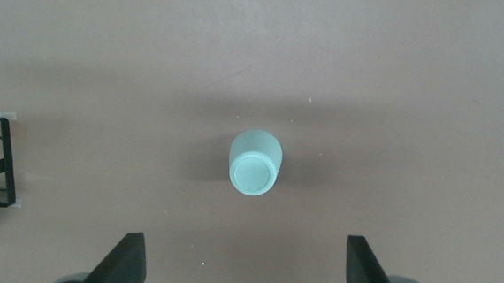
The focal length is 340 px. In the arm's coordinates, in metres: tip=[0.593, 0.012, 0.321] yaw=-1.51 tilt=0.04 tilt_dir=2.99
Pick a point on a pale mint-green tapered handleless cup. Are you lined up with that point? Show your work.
Pale mint-green tapered handleless cup: at (256, 155)
Spot straight below the gripper: (263, 126)
Gap right in the image ≈ -0.007 m
Gap up in the image ≈ -0.020 m
Image right, in the arm's axes = (cos(yaw), sin(yaw)) = (cos(-1.51), sin(-1.51)) = (0.061, -0.998)
Image up, in the arm's axes = (-sin(yaw), cos(yaw)) = (0.998, 0.061)
Move = gap right * image right + gap up * image up = -0.007 * (0.061, -0.998) + (-0.020) * (0.998, 0.061) = (-0.020, 0.006) m
Goal = tip + move = (0.593, 0.012) + (-0.020, 0.006) = (0.573, 0.018) m
Length of the move = sqrt((-0.020)^2 + 0.006^2) = 0.021 m
Lined up (within 0.02 m)? 0.021 >= 0.02, so no
